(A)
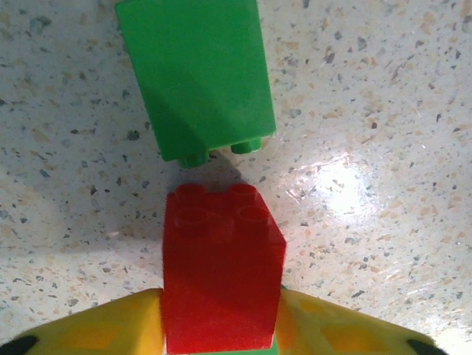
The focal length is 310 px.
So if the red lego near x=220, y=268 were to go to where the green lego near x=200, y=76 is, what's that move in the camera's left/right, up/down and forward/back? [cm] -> left 0.5, up 4.8, back 0.5
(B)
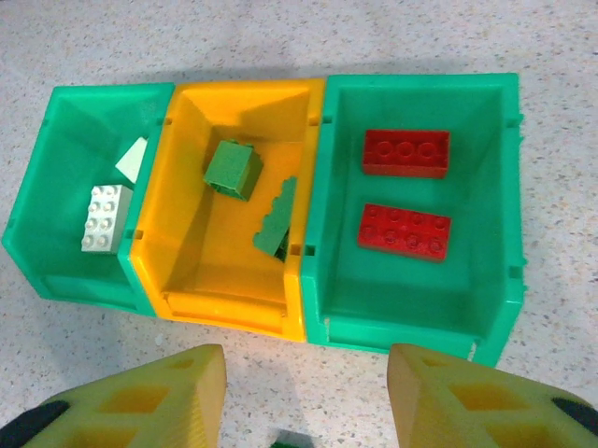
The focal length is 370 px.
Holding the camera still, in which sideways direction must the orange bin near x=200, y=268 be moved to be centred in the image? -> right
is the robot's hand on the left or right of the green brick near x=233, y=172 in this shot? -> right
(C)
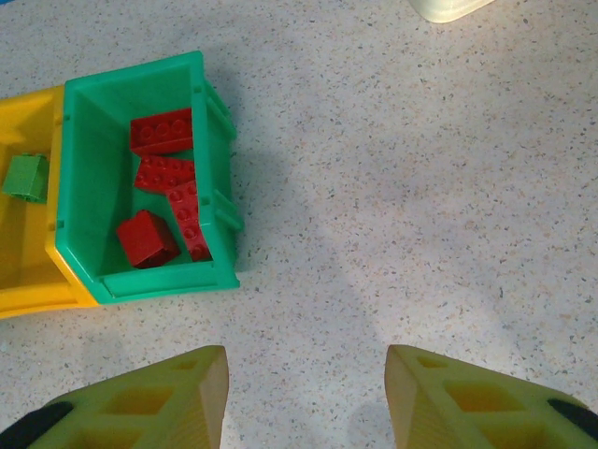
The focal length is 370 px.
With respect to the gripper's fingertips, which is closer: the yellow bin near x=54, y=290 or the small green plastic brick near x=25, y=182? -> yellow bin
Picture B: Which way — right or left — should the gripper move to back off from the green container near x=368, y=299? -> left
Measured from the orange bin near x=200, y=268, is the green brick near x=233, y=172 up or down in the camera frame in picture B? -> up
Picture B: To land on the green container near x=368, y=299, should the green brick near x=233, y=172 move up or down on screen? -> down
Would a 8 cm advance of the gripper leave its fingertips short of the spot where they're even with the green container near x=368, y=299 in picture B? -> yep
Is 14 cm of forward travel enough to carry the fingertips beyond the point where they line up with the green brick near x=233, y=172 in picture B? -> nope
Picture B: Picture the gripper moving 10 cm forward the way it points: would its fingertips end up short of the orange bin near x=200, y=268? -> yep
